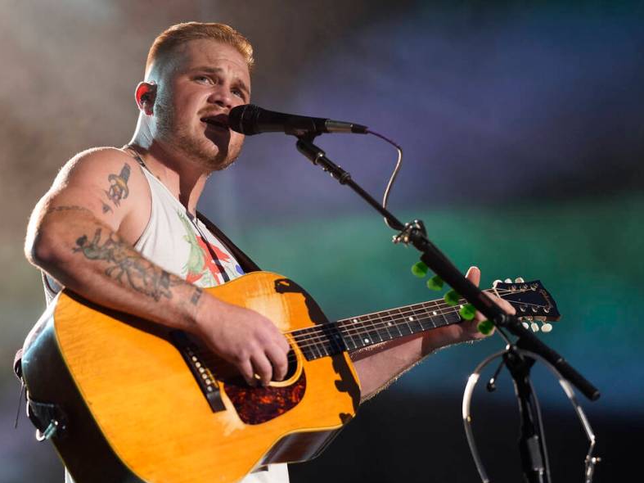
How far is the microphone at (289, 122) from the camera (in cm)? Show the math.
Opposite edges: (228, 124), (366, 126)
True size across the view ≈ 22.9 cm
Size in pixels = √((366 − 228)² + (126 − 124)²) = 138 px
Focal length ≈ 2100 px
Distance = focal length × true size / size in pixels = 2100 × 22.9 / 138 = 348.5 cm
